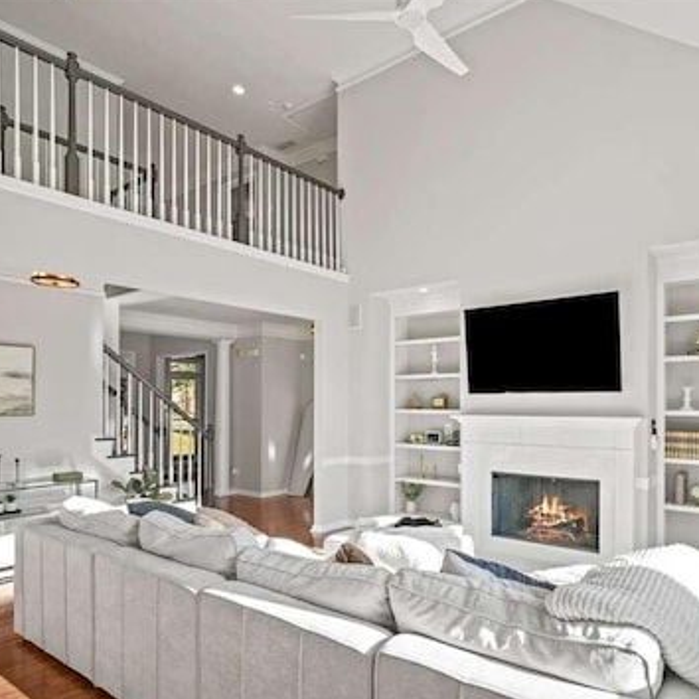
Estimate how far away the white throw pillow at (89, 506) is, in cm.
333.2
